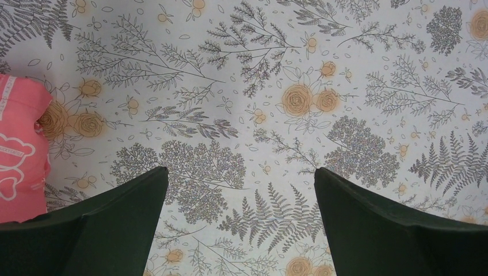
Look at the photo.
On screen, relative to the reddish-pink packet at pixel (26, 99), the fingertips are lower.
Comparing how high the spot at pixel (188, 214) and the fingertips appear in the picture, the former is lower.
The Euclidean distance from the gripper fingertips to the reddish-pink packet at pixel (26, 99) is 20cm.
